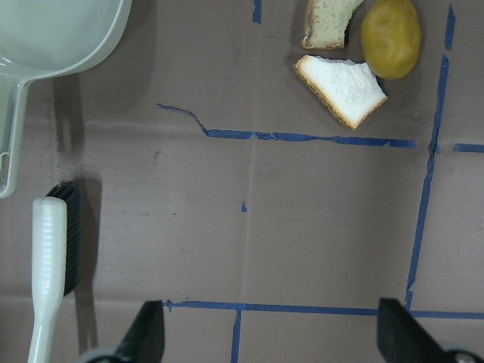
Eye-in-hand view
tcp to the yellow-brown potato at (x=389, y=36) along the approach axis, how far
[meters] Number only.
0.250
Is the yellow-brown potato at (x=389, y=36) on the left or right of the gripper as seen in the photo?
right
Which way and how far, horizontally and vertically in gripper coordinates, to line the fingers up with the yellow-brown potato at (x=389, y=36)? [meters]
0.148 right / 0.191 up
